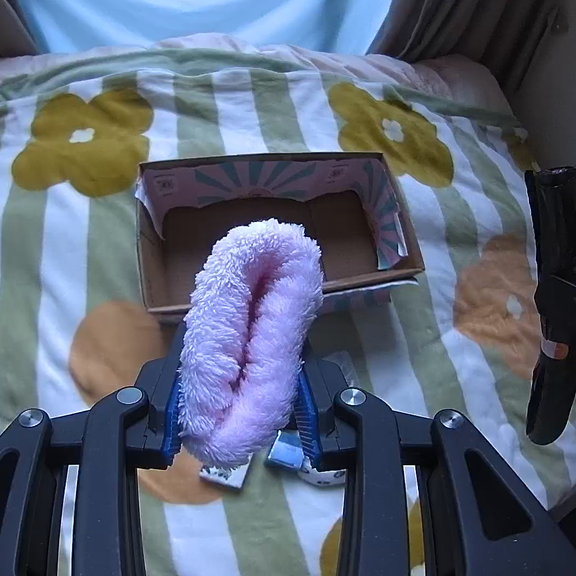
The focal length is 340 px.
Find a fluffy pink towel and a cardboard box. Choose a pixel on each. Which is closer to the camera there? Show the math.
Fluffy pink towel: pixel (258, 296), depth ~ 9.7 cm
Cardboard box: pixel (345, 197), depth ~ 45.1 cm
Compare the depths: 9.7 < 45.1
Closer: fluffy pink towel
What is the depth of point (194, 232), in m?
0.407
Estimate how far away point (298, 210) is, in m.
0.435
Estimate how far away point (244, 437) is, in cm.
7.5
